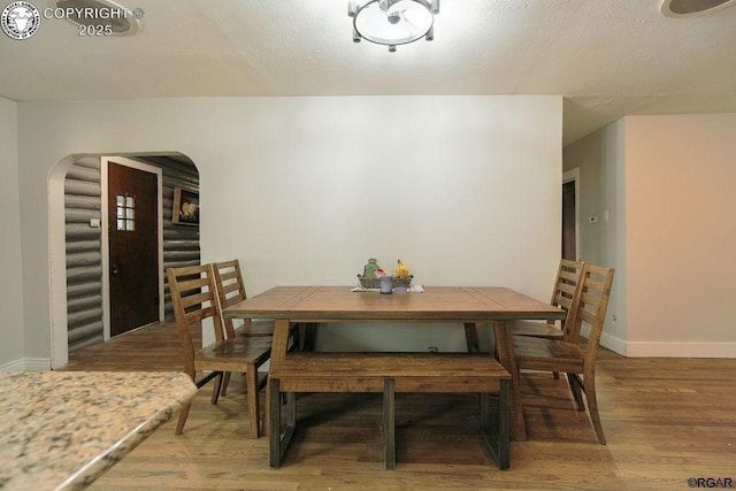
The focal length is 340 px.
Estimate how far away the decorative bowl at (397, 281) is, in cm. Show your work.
Edge pixels: (359, 281), (411, 282)
True size ≈ 36.2 cm
Size in the image = √((411 - 359)² + (282 - 281)²) = 52 px
Distance from the camera = focal length × true size / size in the image = 340 × 36.2 / 52 = 236.7 cm
